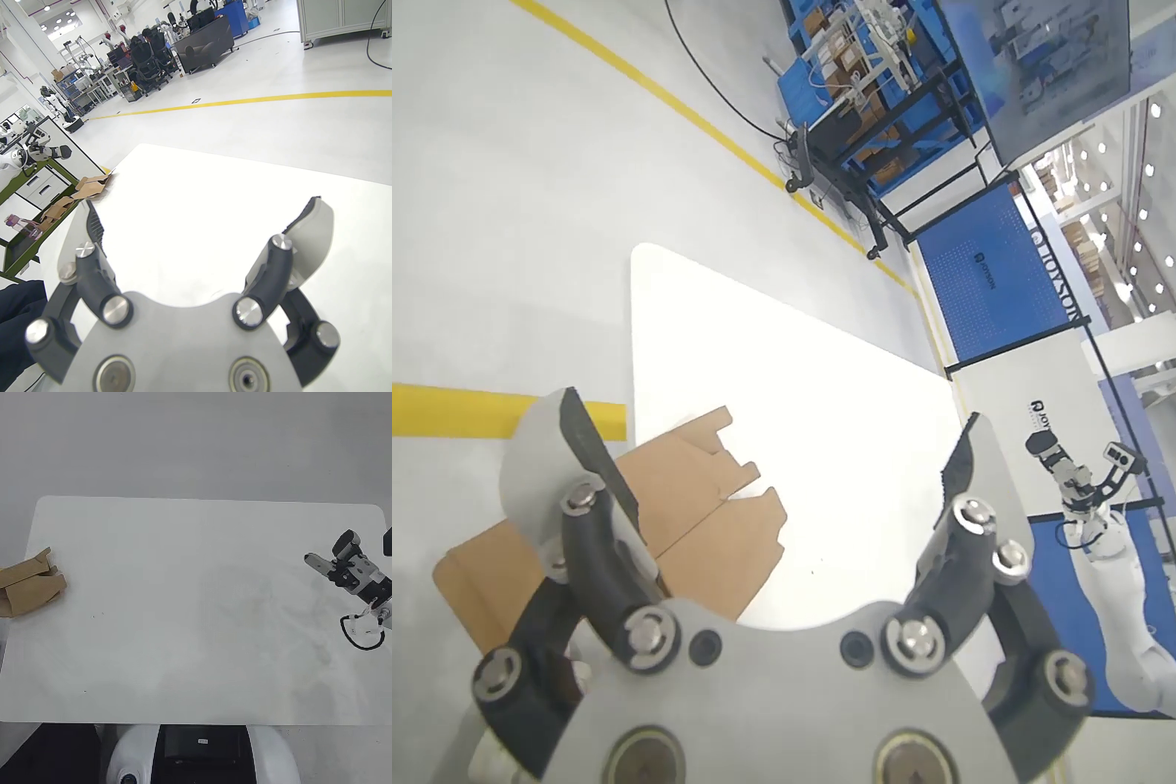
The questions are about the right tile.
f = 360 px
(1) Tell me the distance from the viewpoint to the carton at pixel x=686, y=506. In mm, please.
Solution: About 291 millimeters
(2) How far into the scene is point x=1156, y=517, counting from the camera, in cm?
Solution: About 233 centimeters
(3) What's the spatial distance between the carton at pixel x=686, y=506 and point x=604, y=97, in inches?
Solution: About 64 inches
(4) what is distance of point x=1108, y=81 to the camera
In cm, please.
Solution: About 191 centimeters
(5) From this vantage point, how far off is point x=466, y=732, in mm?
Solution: About 502 millimeters
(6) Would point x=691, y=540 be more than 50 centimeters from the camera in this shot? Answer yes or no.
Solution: No
